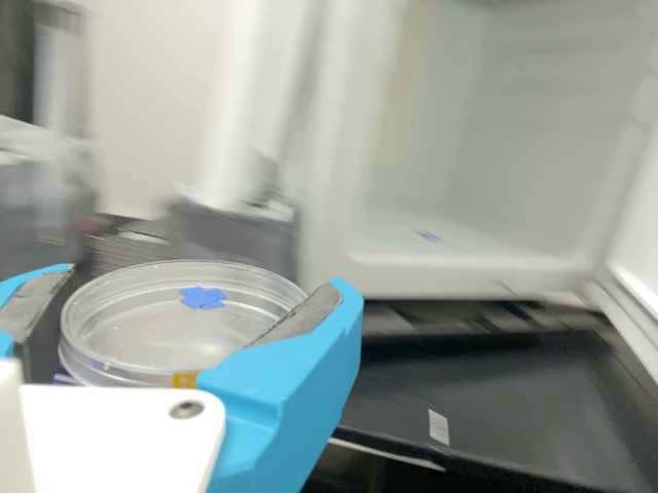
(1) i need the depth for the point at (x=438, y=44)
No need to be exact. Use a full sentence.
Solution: Measured from the camera, the point at (x=438, y=44) is 60 centimeters away.
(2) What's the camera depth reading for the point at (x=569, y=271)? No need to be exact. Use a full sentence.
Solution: The point at (x=569, y=271) is at a depth of 45 centimeters.
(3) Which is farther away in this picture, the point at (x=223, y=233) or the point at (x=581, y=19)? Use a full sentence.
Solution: Of the two, the point at (x=223, y=233) and the point at (x=581, y=19), the farther is the point at (x=581, y=19).
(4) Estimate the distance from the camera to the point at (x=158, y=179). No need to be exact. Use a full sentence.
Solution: In this image, the depth of the point at (x=158, y=179) is roughly 68 centimeters.
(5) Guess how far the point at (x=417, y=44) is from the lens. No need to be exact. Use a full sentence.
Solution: The depth of the point at (x=417, y=44) is 59 centimeters.
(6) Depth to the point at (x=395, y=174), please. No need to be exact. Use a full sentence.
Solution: The point at (x=395, y=174) appears at a camera distance of 65 centimeters.
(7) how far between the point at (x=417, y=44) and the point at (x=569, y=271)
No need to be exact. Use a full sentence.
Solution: The estimated distance from the point at (x=569, y=271) to the point at (x=417, y=44) is 35 centimeters.
